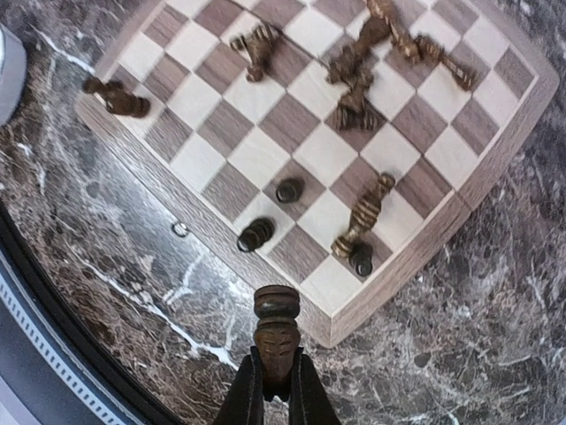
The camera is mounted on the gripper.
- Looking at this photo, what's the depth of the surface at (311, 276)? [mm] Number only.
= 199
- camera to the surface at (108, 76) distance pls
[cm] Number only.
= 19.9
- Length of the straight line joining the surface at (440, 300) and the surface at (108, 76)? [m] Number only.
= 0.321
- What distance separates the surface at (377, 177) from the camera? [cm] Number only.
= 18.3
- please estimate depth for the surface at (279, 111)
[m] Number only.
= 0.186
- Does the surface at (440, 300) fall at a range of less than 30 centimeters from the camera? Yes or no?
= Yes.
